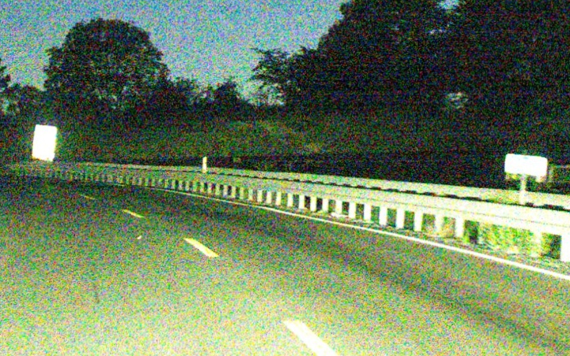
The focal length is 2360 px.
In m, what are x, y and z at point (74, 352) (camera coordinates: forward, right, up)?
(16.62, -1.48, -1.22)

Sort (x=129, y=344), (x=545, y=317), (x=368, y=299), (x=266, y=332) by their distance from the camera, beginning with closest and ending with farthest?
(x=129, y=344) < (x=266, y=332) < (x=545, y=317) < (x=368, y=299)

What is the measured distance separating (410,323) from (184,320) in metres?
1.88

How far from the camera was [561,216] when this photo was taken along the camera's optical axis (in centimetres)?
3209

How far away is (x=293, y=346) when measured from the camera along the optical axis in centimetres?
1750

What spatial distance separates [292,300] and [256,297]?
1.87ft

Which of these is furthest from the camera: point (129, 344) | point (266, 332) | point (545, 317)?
point (545, 317)

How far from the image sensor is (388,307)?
21415 mm

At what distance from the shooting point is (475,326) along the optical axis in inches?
771

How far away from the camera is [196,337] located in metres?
18.2

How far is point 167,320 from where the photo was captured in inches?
775

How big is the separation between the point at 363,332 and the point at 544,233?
1550 centimetres

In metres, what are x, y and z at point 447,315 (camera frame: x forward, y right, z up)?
(20.72, 1.42, -1.20)

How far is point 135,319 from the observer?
19.7 meters

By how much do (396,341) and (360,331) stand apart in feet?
3.38

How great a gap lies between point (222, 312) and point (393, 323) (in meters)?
1.79

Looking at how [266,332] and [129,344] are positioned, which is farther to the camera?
[266,332]

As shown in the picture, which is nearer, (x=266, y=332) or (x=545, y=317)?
(x=266, y=332)

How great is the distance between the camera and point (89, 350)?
16.8 metres

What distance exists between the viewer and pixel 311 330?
62.0ft

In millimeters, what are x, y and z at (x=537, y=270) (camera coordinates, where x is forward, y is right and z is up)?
(27949, 2966, -1089)

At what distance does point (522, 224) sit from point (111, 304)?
13930mm
